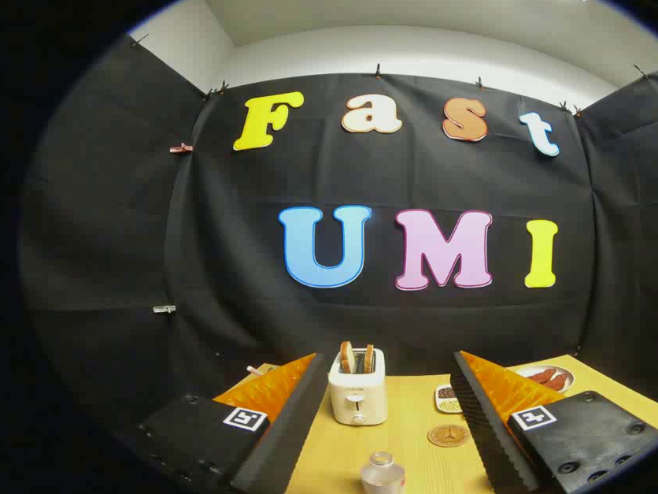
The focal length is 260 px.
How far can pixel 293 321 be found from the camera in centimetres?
82.9

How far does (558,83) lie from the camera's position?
2.532ft

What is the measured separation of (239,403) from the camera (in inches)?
3.62

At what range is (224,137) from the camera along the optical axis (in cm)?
93.2

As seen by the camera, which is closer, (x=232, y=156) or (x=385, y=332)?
(x=385, y=332)

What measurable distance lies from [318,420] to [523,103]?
1587 millimetres

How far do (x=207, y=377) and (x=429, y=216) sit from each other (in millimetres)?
1135

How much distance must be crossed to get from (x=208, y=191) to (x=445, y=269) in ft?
3.044

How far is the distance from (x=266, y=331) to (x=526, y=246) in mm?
997

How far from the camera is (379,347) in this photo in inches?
30.76

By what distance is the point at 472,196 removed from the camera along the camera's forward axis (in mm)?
772

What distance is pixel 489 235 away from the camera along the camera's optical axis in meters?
0.753

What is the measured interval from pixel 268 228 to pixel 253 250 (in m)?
0.097

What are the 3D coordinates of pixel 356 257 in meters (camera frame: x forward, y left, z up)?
(0.814, -0.085, -0.037)

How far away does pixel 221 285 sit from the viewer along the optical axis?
0.875m

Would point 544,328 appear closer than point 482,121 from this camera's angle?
Yes

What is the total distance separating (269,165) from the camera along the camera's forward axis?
0.890 m

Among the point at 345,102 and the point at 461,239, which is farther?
the point at 345,102

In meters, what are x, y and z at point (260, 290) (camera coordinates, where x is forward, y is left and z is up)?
(0.849, 0.237, -0.163)

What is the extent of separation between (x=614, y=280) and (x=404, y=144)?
1108mm

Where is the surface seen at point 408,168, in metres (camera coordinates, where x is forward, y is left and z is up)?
(0.814, -0.261, 0.312)
